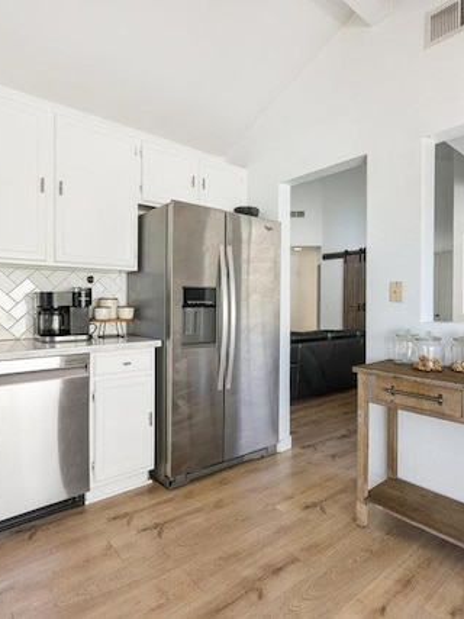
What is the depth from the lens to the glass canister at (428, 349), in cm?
208.0
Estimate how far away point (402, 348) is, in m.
2.150
